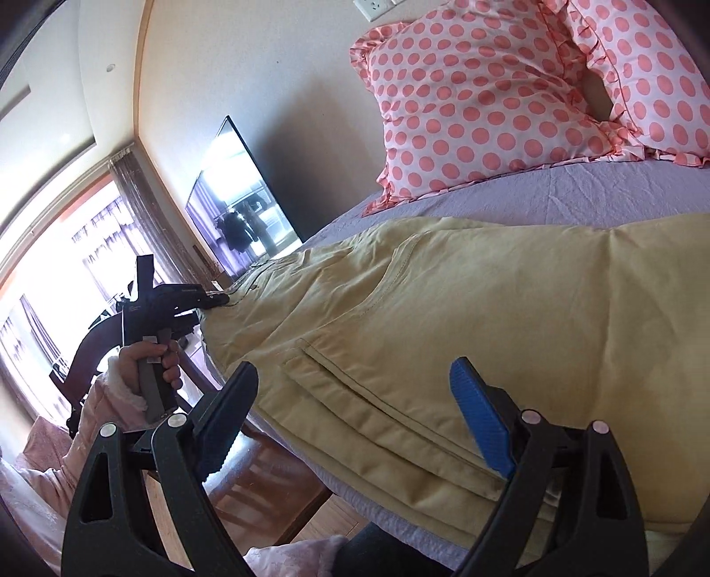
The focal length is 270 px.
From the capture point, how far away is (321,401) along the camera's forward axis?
0.156 m

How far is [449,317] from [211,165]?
1.278 metres

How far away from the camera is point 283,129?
86.2 cm

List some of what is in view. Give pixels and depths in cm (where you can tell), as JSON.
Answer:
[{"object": "pants", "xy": [444, 311], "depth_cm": 17.2}, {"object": "dark wooden chair", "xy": [249, 480]}]

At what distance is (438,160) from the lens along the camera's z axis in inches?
15.90

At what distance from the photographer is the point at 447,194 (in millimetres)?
403

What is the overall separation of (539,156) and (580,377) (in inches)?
13.86

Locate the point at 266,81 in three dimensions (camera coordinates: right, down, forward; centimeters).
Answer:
(-31.2, -73.8, 73.6)

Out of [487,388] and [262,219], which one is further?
[262,219]

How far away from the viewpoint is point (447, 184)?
41.6cm

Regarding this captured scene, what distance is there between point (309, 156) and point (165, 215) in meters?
3.122

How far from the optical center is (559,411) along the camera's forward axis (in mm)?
83

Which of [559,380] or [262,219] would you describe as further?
[262,219]

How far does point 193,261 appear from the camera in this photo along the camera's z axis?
10.302 ft

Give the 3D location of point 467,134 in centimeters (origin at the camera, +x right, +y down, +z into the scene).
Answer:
(17.8, -24.3, 35.7)

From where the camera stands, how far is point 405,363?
0.156 m

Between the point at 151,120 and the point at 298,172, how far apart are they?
2.174 meters

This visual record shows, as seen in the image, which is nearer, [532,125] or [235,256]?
[532,125]
